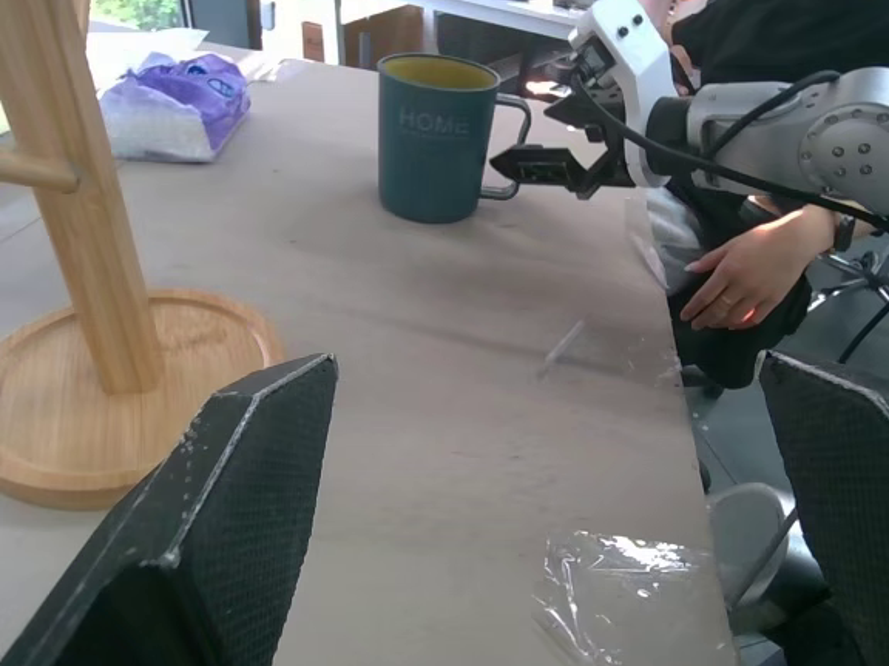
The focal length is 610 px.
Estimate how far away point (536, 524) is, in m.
0.24
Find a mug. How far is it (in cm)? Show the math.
Position in the image: (439, 136)
Endpoints: (454, 59), (454, 221)
Apparent span = 221 - 59 = 162 px
Physical span: about 10.9 cm
Depth = focal length * physical span / apparent span = 610 * 10.9 / 162 = 41.0 cm
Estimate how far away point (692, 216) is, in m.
0.85
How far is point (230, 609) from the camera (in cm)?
6.4
